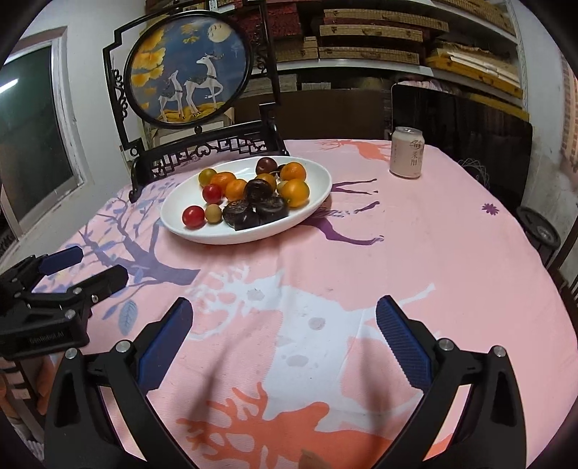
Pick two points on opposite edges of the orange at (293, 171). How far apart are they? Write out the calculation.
Physical size ≈ 3.8 cm
Opposite edges: (280, 171), (305, 171)
Size in pixels = 305 − 280 = 25 px
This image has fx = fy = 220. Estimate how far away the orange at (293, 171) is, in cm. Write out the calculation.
Distance from the camera = focal length × physical size ÷ size in pixels = 220 × 3.8 ÷ 25 = 33.4 cm
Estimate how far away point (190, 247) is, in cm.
26.5
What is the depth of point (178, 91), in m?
0.382
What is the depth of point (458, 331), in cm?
13.2
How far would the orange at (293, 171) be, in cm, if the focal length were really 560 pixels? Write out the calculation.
Distance from the camera = focal length × physical size ÷ size in pixels = 560 × 3.8 ÷ 25 = 85.1 cm
